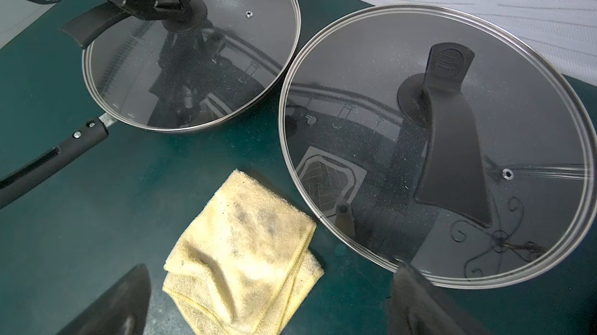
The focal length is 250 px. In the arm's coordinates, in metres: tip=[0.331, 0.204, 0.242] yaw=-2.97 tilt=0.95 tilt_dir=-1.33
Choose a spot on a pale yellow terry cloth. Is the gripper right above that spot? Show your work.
Pale yellow terry cloth: pixel (244, 270)
Where the gripper would land: (282, 279)
Offset right in the picture ≈ -0.045 m
Offset up in the picture ≈ 0.009 m
Picture right, in the arm's axes = (cos(yaw), sin(yaw)) = (cos(-2.97), sin(-2.97)) = (-0.985, -0.171)
Picture up, in the arm's axes = (-sin(yaw), cos(yaw)) = (0.171, -0.985)
Move = offset right × picture right + offset up × picture up = -0.045 × (-0.985, -0.171) + 0.009 × (0.171, -0.985) = (0.046, -0.001) m
Target = tip + move = (0.331, 0.204) + (0.046, -0.001) = (0.377, 0.203) m
Distance to move = √(0.046² + (-0.001)²) = 0.046 m
Lined up (within 0.02 m)? 0.046 ≥ 0.02, so no
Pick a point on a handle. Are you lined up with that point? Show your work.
Handle: pixel (452, 188)
Where the gripper would land: (282, 279)
Offset right in the picture ≈ 0.114 m
Offset up in the picture ≈ 0.049 m
Picture right, in the arm's axes = (cos(yaw), sin(yaw)) = (cos(-2.97), sin(-2.97)) = (-0.985, -0.171)
Picture up, in the arm's axes = (-sin(yaw), cos(yaw)) = (0.171, -0.985)
Move = offset right × picture right + offset up × picture up = 0.114 × (-0.985, -0.171) + 0.049 × (0.171, -0.985) = (-0.104, -0.068) m
Target = tip + move = (0.331, 0.204) + (-0.104, -0.068) = (0.227, 0.136) m
Distance to move = √((-0.104)² + (-0.068)²) = 0.124 m
Lined up (within 0.02 m)? 0.124 ≥ 0.02, so no
